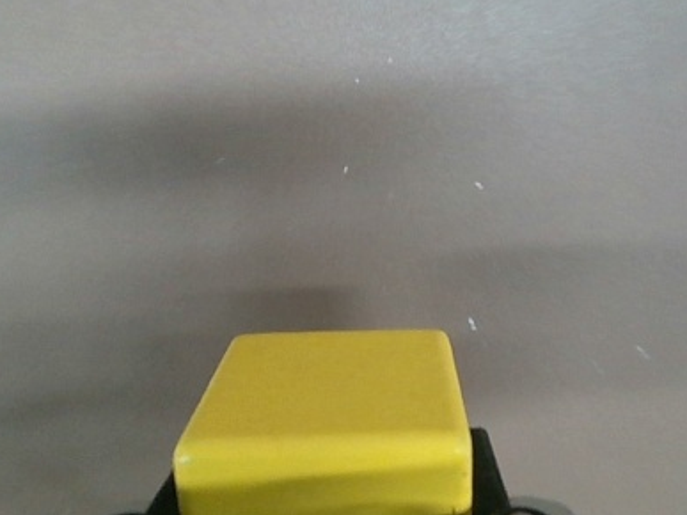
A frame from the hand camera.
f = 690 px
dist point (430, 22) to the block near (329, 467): 0.138 m
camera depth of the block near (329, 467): 0.117 m
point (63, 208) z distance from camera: 0.222 m
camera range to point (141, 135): 0.214 m
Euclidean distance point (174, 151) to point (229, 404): 0.107 m
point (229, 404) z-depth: 0.132 m
